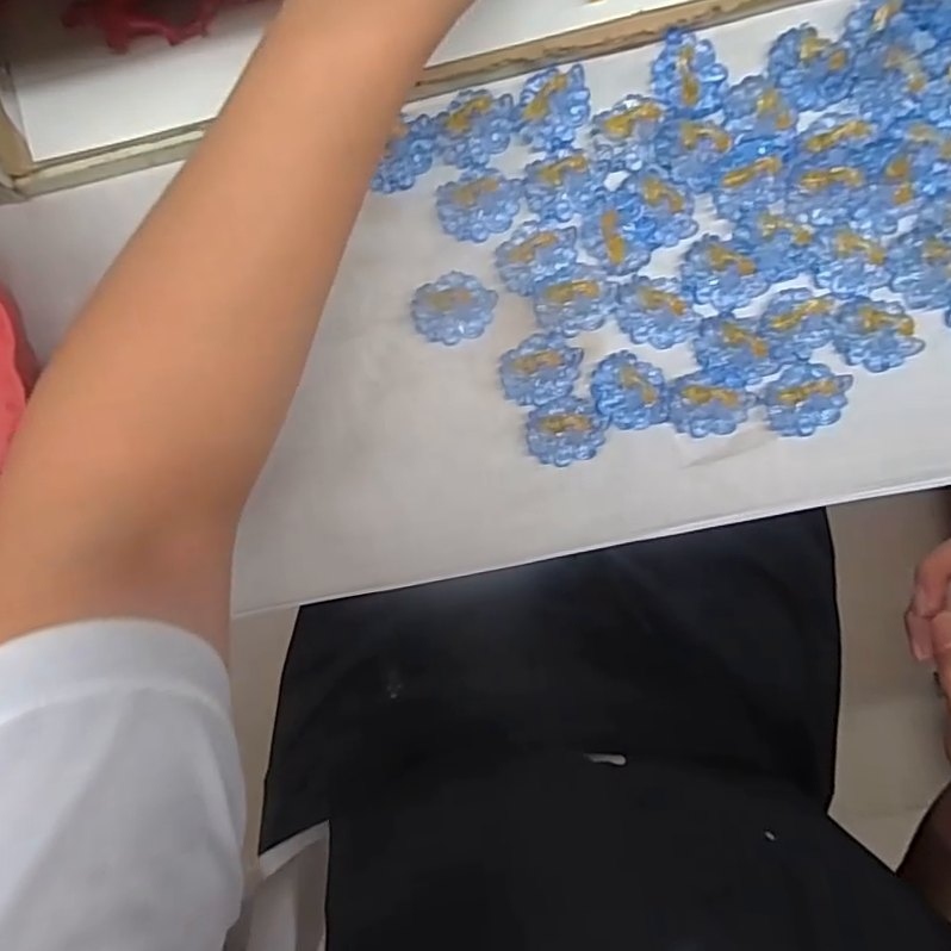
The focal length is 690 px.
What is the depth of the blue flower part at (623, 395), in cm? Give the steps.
Edge pixels: (626, 352), (626, 429)
Physical size ~ 3.5 cm
Size in pixels = 429 - 352 = 77 px
Depth = focal length * physical size / size in pixels = 690 * 3.5 / 77 = 31.4 cm
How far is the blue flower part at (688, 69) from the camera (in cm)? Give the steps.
Edge pixels: (688, 32), (688, 117)
Physical size ~ 3.7 cm
Size in pixels = 117 - 32 = 85 px
Depth = focal length * physical size / size in pixels = 690 * 3.7 / 85 = 30.0 cm
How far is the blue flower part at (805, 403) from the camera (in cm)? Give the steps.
Edge pixels: (757, 401), (847, 400)
Physical size ~ 4.0 cm
Size in pixels = sqrt((847 - 757)**2 + (401 - 400)**2) = 90 px
Depth = focal length * physical size / size in pixels = 690 * 4.0 / 90 = 30.7 cm
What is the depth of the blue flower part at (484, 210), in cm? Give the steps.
Edge pixels: (435, 205), (520, 205)
Physical size ~ 3.9 cm
Size in pixels = 520 - 435 = 85 px
Depth = focal length * physical size / size in pixels = 690 * 3.9 / 85 = 31.7 cm
